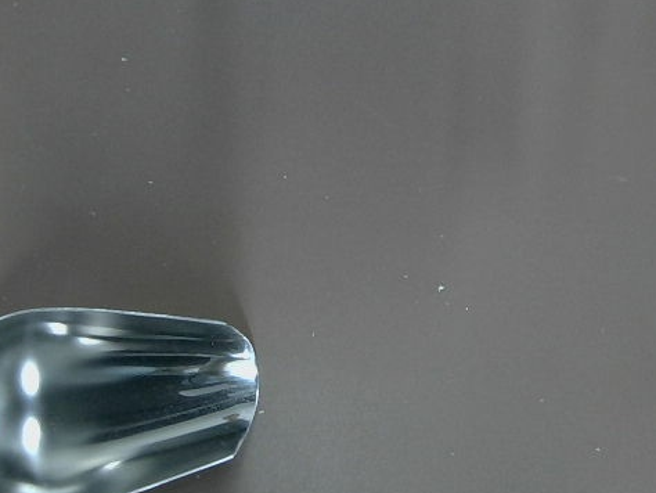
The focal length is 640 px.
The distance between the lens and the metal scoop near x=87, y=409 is 31.3 centimeters.
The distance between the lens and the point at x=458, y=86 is 33.3 centimeters.
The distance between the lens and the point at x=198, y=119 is 33.0 centimeters.
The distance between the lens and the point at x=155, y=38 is 32.7 centimeters.
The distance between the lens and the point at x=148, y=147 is 33.1 centimeters.
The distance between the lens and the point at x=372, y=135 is 33.3 centimeters.
